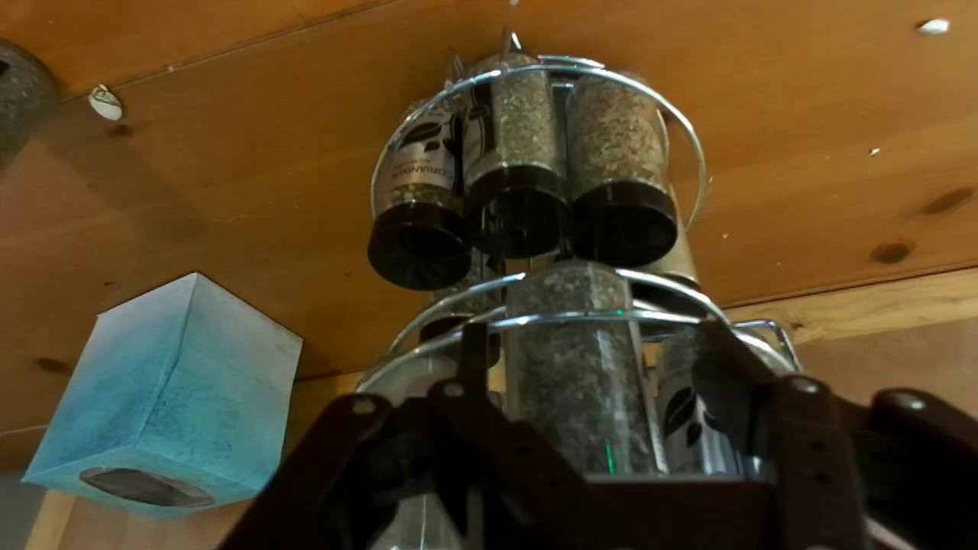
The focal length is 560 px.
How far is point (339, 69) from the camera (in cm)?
28.3
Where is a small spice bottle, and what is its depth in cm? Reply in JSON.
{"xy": [517, 211], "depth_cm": 22.0}
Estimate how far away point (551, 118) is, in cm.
24.0
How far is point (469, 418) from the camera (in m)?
0.110
